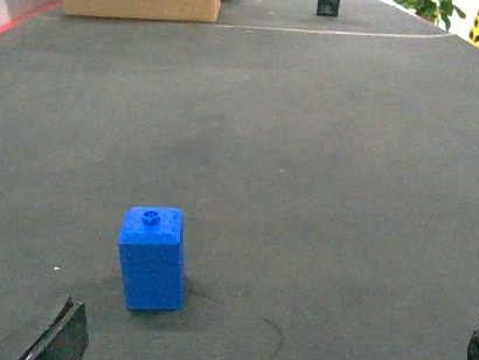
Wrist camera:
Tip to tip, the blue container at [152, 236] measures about 8.4 centimetres.
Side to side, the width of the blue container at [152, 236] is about 4.7 centimetres.
